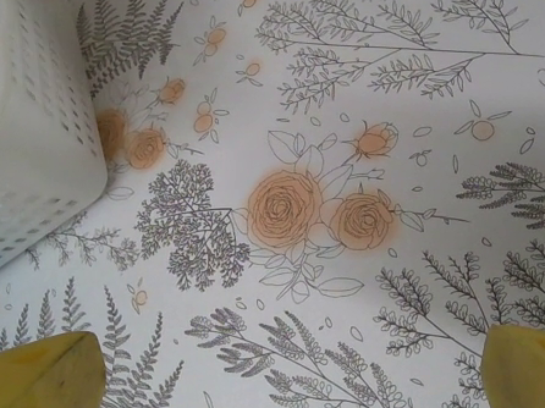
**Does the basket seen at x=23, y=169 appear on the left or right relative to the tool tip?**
Left

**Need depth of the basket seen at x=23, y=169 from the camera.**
Approx. 22.2 centimeters

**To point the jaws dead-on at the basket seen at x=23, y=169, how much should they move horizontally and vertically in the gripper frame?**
12.4 centimeters to the left / 2.2 centimeters down

